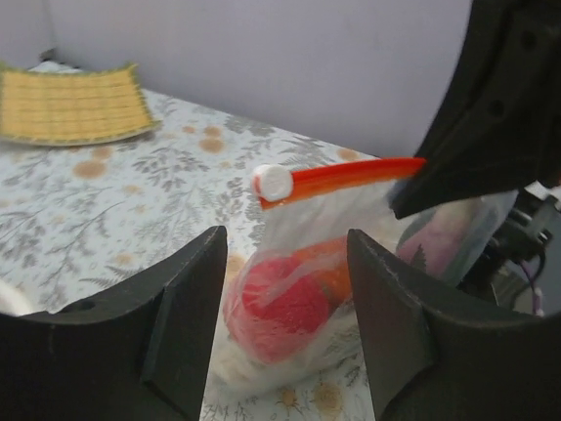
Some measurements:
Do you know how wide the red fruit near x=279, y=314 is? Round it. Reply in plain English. The width across the red fruit near x=279, y=314 works out to 6 centimetres.
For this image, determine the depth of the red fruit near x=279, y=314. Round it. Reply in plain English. Seen from the camera, the red fruit near x=279, y=314 lies at a depth of 22 centimetres.
